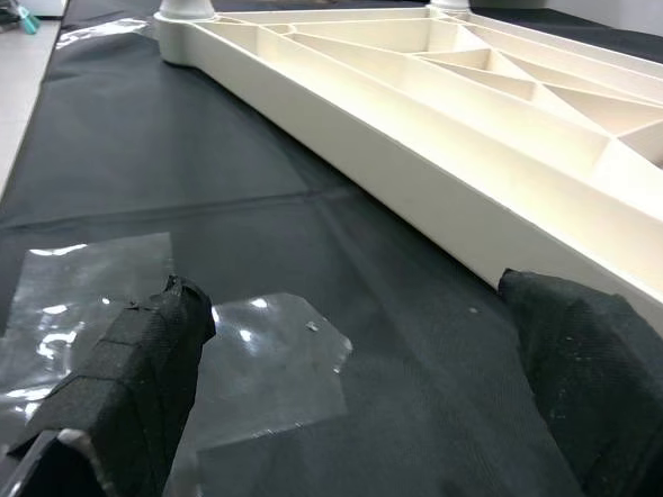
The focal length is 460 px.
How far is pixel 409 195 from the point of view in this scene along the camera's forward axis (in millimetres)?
208

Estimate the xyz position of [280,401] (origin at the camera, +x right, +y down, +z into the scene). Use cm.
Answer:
(-1.6, 4.8, 14.3)

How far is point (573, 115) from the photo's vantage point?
11.07 inches

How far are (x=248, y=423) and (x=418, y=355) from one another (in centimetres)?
6.3

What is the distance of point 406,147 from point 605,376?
139 millimetres

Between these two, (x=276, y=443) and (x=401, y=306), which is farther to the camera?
(x=401, y=306)

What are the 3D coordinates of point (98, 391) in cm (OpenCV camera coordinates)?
(-3.2, 2.0, 6.4)

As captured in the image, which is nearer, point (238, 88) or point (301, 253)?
point (301, 253)

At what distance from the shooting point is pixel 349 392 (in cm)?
14.8

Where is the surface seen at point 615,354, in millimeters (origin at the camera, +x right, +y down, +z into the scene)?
(42, 16, 69)

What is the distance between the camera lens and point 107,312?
166 millimetres

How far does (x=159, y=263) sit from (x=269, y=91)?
5.88 inches

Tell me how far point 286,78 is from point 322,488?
0.213 metres

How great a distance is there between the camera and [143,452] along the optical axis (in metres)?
0.070

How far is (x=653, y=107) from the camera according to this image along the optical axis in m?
0.290

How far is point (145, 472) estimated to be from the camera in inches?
2.82

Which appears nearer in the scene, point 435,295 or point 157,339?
point 157,339

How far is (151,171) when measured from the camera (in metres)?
0.252

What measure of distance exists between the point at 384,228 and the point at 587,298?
14.9 cm

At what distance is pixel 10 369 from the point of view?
143 mm

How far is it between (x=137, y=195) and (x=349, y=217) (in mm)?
107

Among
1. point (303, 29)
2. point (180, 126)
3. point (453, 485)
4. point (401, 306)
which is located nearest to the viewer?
point (453, 485)

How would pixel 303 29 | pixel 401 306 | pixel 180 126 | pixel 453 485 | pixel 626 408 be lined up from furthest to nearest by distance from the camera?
pixel 303 29 > pixel 180 126 > pixel 401 306 > pixel 453 485 > pixel 626 408
